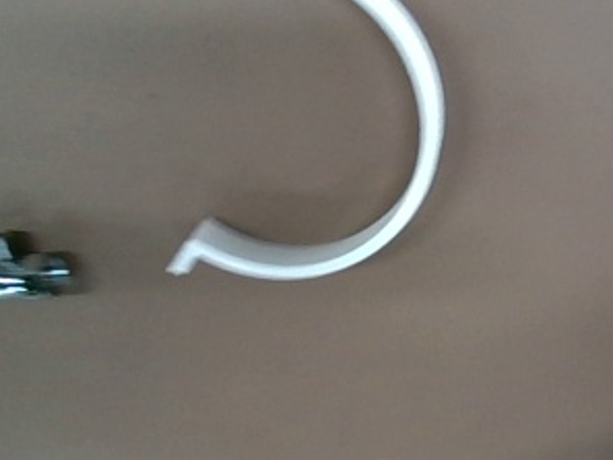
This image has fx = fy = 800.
> Is the spot at pixel (219, 271) in front of the spot at pixel (335, 5), as seen from the camera? (Y/N)
N.
> How far is the spot at pixel (242, 112) from me, looking through this camera?
41.4 cm.
> camera to the spot at pixel (176, 21) distance pls
40.5 cm.
> Please give distance of the spot at pixel (512, 419) from the spot at pixel (265, 310).
15.4 cm.
